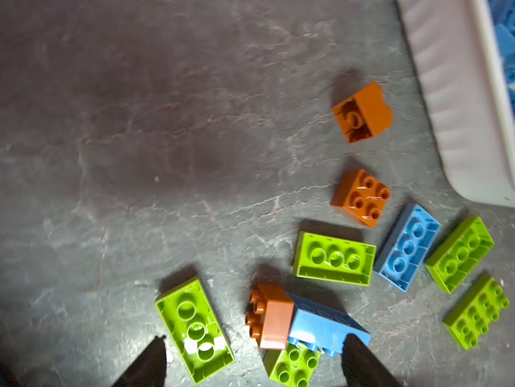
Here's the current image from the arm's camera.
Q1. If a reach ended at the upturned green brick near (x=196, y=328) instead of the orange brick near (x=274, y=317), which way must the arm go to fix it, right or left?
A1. right

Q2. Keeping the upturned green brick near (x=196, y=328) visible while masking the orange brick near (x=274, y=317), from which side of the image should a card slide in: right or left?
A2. right

